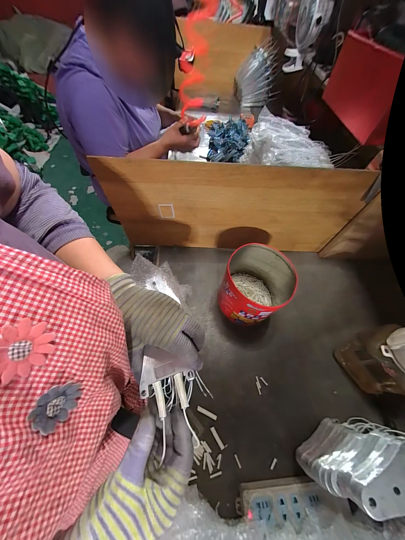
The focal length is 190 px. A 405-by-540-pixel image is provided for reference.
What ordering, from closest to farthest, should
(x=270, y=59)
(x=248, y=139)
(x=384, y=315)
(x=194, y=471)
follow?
(x=194, y=471), (x=384, y=315), (x=248, y=139), (x=270, y=59)

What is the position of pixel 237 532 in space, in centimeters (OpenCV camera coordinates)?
(5.1, 38.3, 27.7)

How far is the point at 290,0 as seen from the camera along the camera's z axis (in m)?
0.833

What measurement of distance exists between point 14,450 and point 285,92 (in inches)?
54.42

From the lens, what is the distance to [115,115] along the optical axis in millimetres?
665

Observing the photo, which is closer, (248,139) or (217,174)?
(217,174)

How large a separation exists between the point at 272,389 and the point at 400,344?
253 mm

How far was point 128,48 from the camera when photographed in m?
0.710

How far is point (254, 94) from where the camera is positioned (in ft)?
3.640

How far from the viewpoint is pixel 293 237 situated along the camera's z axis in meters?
0.565

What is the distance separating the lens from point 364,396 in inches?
17.08

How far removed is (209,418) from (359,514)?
0.267m

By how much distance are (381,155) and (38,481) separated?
671 mm

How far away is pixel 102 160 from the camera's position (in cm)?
35.3

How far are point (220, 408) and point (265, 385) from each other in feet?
0.370

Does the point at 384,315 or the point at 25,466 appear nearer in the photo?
the point at 25,466

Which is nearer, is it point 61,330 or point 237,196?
point 61,330

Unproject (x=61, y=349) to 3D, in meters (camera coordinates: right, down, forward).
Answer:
(-0.112, 0.063, 0.150)

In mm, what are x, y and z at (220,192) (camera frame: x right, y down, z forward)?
(41, -176, 427)

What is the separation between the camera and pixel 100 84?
592mm

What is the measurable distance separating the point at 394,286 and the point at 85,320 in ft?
2.593

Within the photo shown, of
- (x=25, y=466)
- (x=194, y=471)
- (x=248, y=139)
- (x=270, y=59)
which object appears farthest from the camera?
(x=270, y=59)

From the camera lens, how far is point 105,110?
0.646 m
